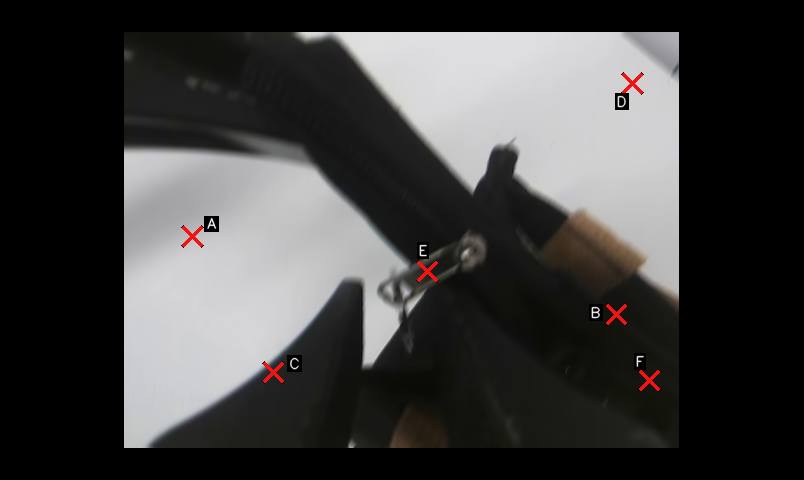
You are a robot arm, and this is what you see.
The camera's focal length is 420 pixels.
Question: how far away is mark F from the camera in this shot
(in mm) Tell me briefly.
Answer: The depth is 130 millimeters.

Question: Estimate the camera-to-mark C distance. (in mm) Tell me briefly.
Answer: Approximately 75 millimeters.

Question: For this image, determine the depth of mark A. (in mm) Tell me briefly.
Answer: Roughly 348 millimeters.

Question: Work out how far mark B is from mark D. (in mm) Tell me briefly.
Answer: ~298 millimeters

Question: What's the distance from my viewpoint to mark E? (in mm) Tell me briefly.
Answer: Somewhere near 111 millimeters.

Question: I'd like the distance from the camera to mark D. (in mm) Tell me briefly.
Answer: About 360 millimeters.

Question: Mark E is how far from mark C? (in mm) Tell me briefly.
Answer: Around 48 millimeters, point to point.

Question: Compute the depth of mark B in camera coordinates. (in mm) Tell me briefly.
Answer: It's about 132 millimeters away.

